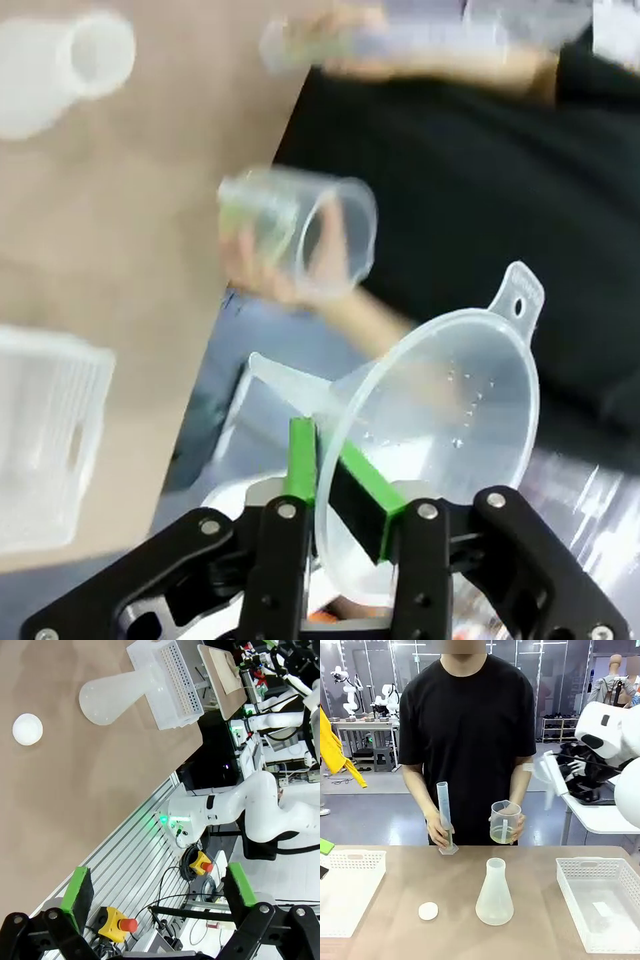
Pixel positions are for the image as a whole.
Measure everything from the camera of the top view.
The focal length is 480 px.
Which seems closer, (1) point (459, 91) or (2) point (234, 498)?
(1) point (459, 91)

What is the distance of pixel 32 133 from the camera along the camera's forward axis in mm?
337

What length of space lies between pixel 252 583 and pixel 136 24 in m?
0.48

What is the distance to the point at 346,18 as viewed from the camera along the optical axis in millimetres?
458

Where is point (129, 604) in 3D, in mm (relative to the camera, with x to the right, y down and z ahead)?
(-36, 54, 75)

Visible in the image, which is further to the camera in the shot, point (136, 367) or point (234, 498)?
point (234, 498)

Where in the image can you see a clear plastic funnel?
(443, 415)

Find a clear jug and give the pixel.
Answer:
(297, 230)

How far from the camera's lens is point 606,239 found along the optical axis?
42.2 centimetres

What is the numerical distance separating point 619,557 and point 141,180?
11.652 feet

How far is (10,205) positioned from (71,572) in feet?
5.98

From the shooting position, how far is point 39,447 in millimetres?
440

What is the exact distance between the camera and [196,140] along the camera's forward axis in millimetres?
492

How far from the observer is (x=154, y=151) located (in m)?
0.45

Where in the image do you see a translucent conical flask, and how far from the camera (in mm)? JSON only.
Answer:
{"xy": [32, 73], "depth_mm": 234}

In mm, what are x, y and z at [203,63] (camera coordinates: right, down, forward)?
(-124, -278, 461)

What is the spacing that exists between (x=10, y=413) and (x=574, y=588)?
486 mm

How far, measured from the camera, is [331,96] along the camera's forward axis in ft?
1.88

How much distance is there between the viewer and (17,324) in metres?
0.39
